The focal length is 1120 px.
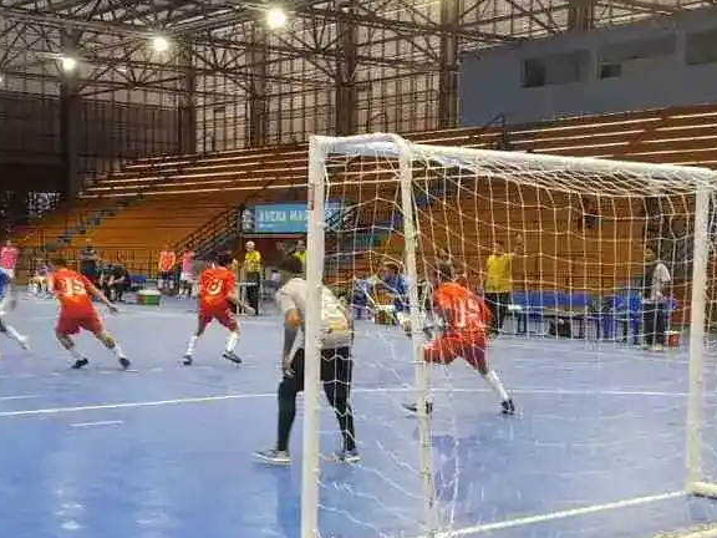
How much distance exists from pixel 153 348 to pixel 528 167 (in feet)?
39.6

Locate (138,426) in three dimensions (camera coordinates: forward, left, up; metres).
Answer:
(10.62, 2.09, -1.49)

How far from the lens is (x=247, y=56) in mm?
48829

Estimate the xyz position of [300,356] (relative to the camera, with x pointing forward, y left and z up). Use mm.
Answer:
(8550, 443, -667)

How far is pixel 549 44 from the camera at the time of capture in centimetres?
3589

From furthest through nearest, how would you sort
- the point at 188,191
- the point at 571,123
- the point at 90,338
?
the point at 188,191 → the point at 571,123 → the point at 90,338

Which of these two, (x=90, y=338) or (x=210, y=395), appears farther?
(x=90, y=338)

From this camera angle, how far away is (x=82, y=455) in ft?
29.9

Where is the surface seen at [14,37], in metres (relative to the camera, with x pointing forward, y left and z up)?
(43.92, 13.62, 9.13)

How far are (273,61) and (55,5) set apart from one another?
824 cm

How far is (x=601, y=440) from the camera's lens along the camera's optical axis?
34.1ft

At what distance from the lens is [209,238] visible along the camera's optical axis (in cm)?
3692

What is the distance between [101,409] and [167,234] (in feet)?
90.6

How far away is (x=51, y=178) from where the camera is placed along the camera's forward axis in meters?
51.1

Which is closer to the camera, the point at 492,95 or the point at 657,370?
the point at 657,370

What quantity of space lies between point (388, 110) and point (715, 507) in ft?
129

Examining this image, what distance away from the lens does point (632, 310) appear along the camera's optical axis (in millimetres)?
20086

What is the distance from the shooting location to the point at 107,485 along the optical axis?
8.02 metres

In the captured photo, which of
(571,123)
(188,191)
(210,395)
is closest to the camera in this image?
(210,395)

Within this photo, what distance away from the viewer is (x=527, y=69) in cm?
3667

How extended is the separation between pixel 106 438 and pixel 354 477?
261 centimetres

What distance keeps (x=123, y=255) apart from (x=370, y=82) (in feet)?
41.8
